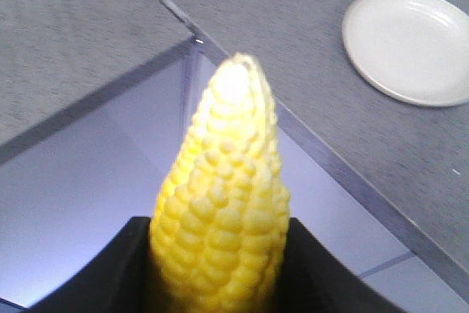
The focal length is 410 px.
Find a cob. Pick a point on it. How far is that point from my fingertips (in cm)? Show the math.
Where the fingertips would meet: at (215, 248), depth: about 12.0 cm
Cob: at (218, 229), depth: about 9.7 cm
Forward = object depth - fingertip depth = 9.7 - 12.0 = -2.3 cm
Right of the fingertips: about 0.1 cm
Down from the fingertips: about -1.0 cm
Distance = sqrt(forward^2 + right^2 + down^2) = sqrt((-2.3)^2 + 0.1^2 + (-1.0)^2) = 2.5 cm
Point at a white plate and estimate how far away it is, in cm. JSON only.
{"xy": [411, 42], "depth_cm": 59.5}
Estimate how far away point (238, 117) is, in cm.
10.2
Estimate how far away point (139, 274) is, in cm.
9.8
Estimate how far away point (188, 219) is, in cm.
9.8
